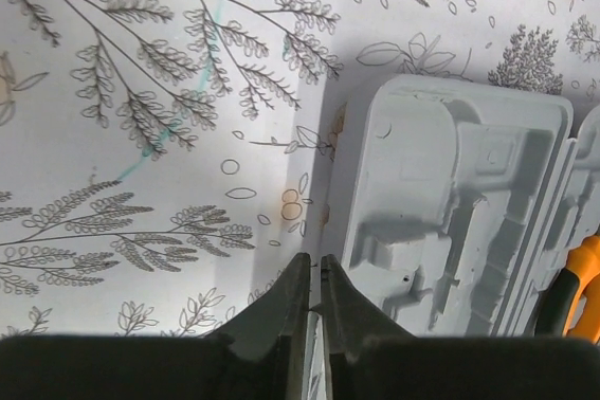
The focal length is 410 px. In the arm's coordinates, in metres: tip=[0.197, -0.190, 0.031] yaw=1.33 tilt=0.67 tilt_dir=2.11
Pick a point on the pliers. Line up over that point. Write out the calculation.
Pliers: at (594, 266)
Spot straight below the gripper: (285, 235)
Error right in the image ≈ 0.207 m
Error up in the image ≈ -0.062 m
Image right, in the arm's axes = (cos(yaw), sin(yaw)) = (cos(1.33), sin(1.33)) = (0.238, 0.971)
Image up, in the arm's axes = (-sin(yaw), cos(yaw)) = (-0.971, 0.238)
Move = error right × image right + error up × image up = 0.207 × (0.238, 0.971) + (-0.062) × (-0.971, 0.238) = (0.109, 0.186) m
Target = tip + move = (0.197, -0.190) + (0.109, 0.186) = (0.306, -0.004) m
Distance to move = √(0.109² + 0.186²) = 0.216 m
Lined up to begin with (within 0.02 m)? 0.216 ≥ 0.02, so no
